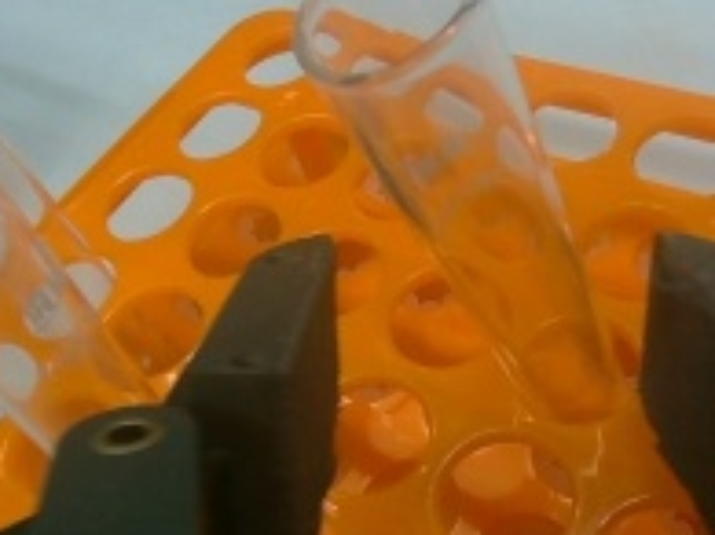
Input: What distance is the surface at [639, 382] from the camera at? (in millimeters) Answer in JSON.
Output: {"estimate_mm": 106}
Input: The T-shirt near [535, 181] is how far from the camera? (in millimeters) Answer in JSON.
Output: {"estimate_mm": null}
Input: How distant is the surface at [496, 232] from the surface at [427, 287]? (in millimeters) Answer in JSON.
Output: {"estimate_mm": 57}
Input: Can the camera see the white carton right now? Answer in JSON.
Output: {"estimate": false}
Input: Looking at this photo, what's the depth of the tube near [467, 181]? (in millimeters) Answer in JSON.
Output: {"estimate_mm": 67}
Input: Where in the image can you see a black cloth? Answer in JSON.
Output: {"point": null}
